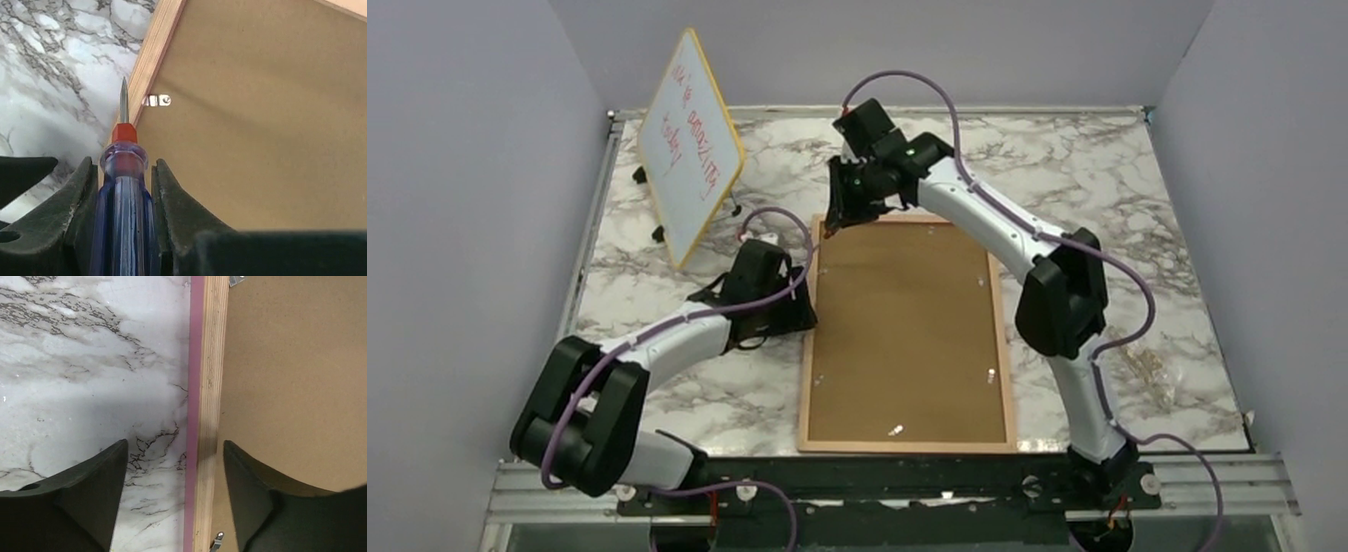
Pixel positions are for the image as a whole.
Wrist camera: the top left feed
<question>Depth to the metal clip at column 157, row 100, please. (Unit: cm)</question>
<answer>Roughly 26.5cm.</answer>
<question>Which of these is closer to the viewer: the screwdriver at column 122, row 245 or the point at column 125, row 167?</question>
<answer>Closer: the screwdriver at column 122, row 245</answer>
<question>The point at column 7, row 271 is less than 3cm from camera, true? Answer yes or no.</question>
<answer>No.</answer>
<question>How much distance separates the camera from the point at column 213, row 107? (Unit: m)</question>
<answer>The depth is 0.256m.</answer>
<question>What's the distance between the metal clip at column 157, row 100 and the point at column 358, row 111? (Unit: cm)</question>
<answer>About 13.1cm.</answer>
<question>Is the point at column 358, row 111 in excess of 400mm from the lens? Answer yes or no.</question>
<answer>No.</answer>
